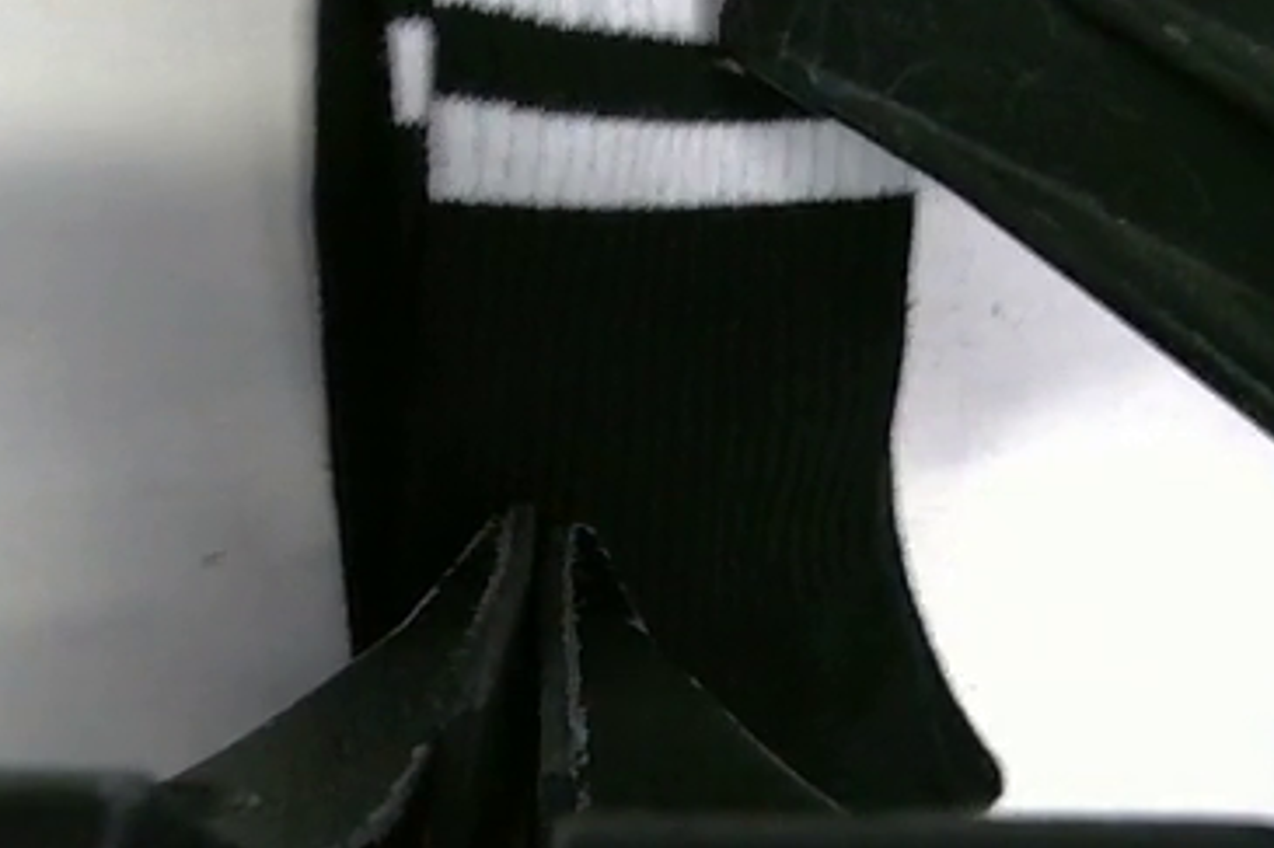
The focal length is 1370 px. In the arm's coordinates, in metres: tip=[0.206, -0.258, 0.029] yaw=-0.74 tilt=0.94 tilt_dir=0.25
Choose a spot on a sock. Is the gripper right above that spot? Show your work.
Sock: at (657, 354)
Where the gripper would land: (456, 520)
Error right in the image: about 0.020 m
Error up in the image: about 0.020 m
Image right, in the arm's axes = (cos(yaw), sin(yaw)) = (cos(-0.74), sin(-0.74)) = (0.738, -0.674)
Image up, in the arm's axes = (-sin(yaw), cos(yaw)) = (0.674, 0.738)
Move = error right * image right + error up * image up = 0.020 * (0.738, -0.674) + 0.020 * (0.674, 0.738) = (0.028, 0.001) m
Target = tip + move = (0.206, -0.258) + (0.028, 0.001) = (0.234, -0.257) m
Length of the move = sqrt(0.028^2 + 0.001^2) = 0.028 m
Lined up (within 0.02 m)? 0.028 >= 0.02, so no
